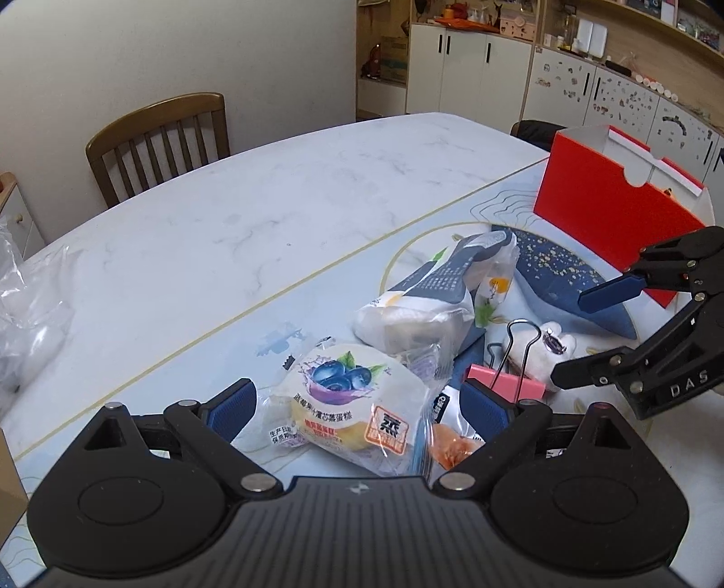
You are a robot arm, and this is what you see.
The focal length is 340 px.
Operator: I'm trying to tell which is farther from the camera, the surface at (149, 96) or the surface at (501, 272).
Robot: surface at (149, 96)
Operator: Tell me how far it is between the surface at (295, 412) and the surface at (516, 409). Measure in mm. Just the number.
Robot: 96
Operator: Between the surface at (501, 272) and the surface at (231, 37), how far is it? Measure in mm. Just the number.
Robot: 1100
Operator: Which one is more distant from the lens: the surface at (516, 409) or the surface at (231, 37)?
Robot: surface at (231, 37)
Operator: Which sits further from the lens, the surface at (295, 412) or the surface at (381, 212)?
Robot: surface at (381, 212)
